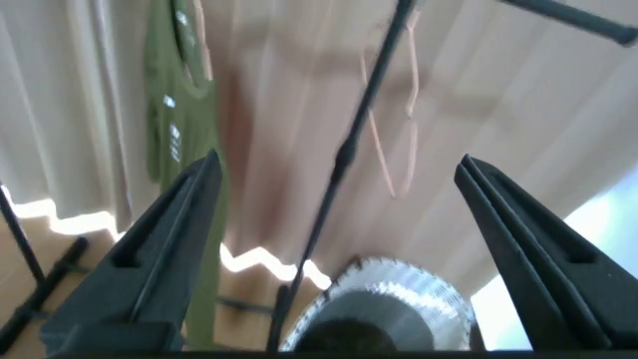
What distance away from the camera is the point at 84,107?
82.2cm

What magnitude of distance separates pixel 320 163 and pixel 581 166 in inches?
27.79

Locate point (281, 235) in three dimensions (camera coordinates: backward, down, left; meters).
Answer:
(-1.233, 0.218, 0.132)

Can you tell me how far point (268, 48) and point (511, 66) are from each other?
1.922 feet

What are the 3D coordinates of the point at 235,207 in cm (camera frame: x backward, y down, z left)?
(-113.5, 10.3, 28.3)

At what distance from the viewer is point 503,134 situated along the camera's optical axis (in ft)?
2.83

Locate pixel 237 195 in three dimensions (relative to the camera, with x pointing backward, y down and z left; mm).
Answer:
(-1089, 59, 264)

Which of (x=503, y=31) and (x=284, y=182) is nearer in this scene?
(x=503, y=31)

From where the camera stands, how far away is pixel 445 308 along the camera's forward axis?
0.86 metres

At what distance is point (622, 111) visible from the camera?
750mm

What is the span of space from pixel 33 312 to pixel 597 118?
158.1 centimetres

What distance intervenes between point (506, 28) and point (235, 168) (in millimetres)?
802

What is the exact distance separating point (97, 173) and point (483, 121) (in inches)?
44.90

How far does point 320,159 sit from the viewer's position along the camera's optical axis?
98.7 cm

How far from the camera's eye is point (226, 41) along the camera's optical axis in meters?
0.72

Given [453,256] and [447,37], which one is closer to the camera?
[447,37]

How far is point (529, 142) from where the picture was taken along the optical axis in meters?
0.85

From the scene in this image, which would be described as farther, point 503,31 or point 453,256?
point 453,256

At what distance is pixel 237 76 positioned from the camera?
782 millimetres

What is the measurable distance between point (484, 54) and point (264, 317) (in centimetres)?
100.1

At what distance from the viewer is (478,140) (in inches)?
35.27
